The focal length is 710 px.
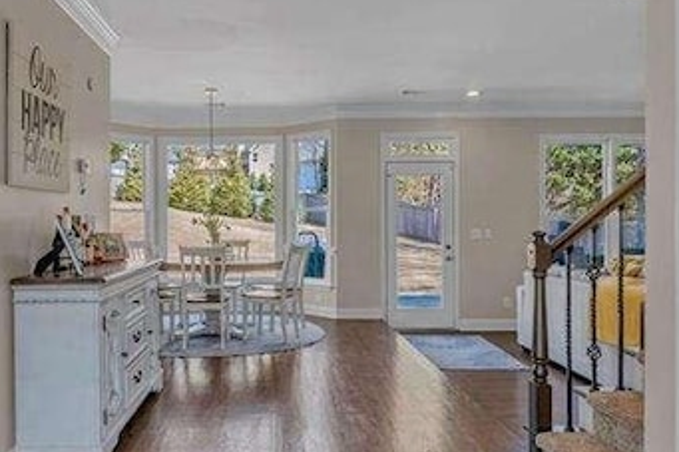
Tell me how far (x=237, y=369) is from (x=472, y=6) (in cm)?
313

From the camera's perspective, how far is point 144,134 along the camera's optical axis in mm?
8591

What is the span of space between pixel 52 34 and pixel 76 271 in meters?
1.34

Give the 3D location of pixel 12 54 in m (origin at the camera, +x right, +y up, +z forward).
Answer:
(-1.49, 0.78, 3.08)

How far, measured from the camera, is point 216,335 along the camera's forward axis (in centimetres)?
693

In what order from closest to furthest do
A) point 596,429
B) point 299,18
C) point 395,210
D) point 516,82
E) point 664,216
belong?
point 664,216, point 596,429, point 299,18, point 516,82, point 395,210

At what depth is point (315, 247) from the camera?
8.74m

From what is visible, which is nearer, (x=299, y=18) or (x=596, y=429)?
(x=596, y=429)

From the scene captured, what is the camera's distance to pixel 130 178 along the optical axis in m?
8.62

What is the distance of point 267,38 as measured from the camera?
518cm

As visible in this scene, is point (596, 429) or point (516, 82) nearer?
point (596, 429)

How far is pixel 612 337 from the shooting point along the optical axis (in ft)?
17.0

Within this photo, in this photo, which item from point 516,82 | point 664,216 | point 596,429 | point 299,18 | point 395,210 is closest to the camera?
point 664,216

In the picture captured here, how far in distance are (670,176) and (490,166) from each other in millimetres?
6403

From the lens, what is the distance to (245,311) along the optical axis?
6.60 metres

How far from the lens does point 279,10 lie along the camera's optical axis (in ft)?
14.7

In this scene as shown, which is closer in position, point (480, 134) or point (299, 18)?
point (299, 18)

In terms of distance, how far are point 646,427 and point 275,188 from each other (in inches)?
276

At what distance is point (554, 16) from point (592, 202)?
13.7ft

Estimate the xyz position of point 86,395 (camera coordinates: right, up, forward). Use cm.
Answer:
(-116, -77, 313)

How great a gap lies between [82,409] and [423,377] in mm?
2876

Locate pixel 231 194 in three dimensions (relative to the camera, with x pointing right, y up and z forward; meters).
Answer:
(-1.38, 0.40, 8.87)

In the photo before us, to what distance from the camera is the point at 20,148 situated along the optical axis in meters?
3.17
